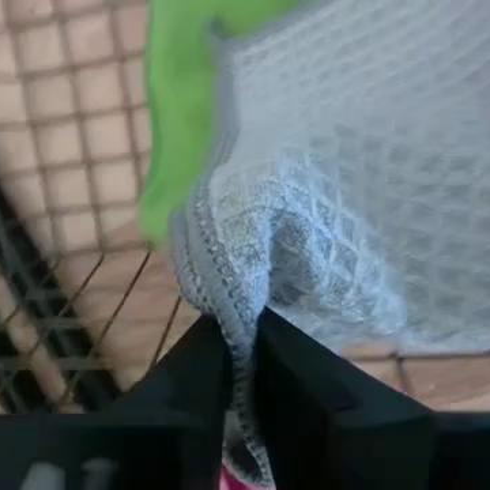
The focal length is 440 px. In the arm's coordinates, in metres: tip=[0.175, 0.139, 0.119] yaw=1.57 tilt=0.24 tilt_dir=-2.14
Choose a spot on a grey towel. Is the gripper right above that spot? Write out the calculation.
Grey towel: pixel (233, 306)
Spot straight below the gripper: (264, 233)
Offset right in the image ≈ 0.002 m
Offset up in the image ≈ 0.012 m (as if seen from straight overhead; perspective puts the point's pixel below the landing spot)
Image right, in the arm's axes = (cos(yaw), sin(yaw)) = (cos(1.57), sin(1.57)) = (0.001, 1.000)
Image up, in the arm's axes = (-sin(yaw), cos(yaw)) = (-1.000, 0.001)
Move = offset right × image right + offset up × image up = 0.002 × (0.001, 1.000) + 0.012 × (-1.000, 0.001) = (-0.012, 0.002) m
New position = tip + move = (0.175, 0.139) + (-0.012, 0.002) = (0.163, 0.141) m
Distance to move = √((-0.012)² + 0.002²) = 0.012 m
Lined up (within 0.02 m)? 0.012 < 0.02, so yes
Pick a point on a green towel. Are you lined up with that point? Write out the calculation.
Green towel: pixel (183, 94)
Spot straight below the gripper: (264, 233)
Offset right in the image ≈ -0.039 m
Offset up in the image ≈ 0.070 m
Image right, in the arm's axes = (cos(yaw), sin(yaw)) = (cos(1.57), sin(1.57)) = (0.001, 1.000)
Image up, in the arm's axes = (-sin(yaw), cos(yaw)) = (-1.000, 0.001)
Move = offset right × image right + offset up × image up = -0.039 × (0.001, 1.000) + 0.070 × (-1.000, 0.001) = (-0.070, -0.039) m
New position = tip + move = (0.175, 0.139) + (-0.070, -0.039) = (0.105, 0.100) m
Distance to move = √((-0.070)² + (-0.039)²) = 0.080 m
Lined up (within 0.02 m)? 0.080 ≥ 0.02, so no
